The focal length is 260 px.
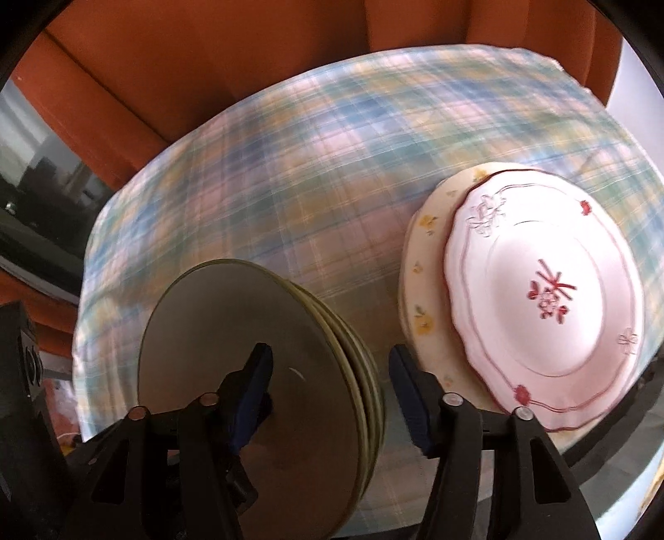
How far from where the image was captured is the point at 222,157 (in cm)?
30.2

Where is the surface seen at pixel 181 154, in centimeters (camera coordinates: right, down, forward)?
(-25.4, -22.4, 34.3)

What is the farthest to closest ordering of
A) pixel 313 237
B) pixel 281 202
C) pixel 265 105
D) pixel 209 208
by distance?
pixel 265 105 > pixel 209 208 > pixel 281 202 > pixel 313 237

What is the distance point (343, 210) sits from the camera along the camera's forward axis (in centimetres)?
21.8

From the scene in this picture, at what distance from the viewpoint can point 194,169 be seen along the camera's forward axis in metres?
0.312

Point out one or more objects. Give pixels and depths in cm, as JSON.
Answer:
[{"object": "cream flowered plate", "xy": [427, 270], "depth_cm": 13.8}, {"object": "plaid tablecloth", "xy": [290, 187], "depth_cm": 24.4}]

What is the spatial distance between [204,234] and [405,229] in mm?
205

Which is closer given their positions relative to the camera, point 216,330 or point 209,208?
point 216,330

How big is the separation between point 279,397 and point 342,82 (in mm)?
423

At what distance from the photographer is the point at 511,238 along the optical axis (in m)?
0.145

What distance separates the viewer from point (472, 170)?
15.5cm

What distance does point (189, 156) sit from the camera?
0.332 metres

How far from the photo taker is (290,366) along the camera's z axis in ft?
0.430

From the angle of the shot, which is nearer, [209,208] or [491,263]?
[491,263]

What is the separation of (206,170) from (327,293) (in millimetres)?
260

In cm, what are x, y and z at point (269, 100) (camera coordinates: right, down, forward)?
(-9.9, -30.2, 33.3)

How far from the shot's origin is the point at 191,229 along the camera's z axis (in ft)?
0.863

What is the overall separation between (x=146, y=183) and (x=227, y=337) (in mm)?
410
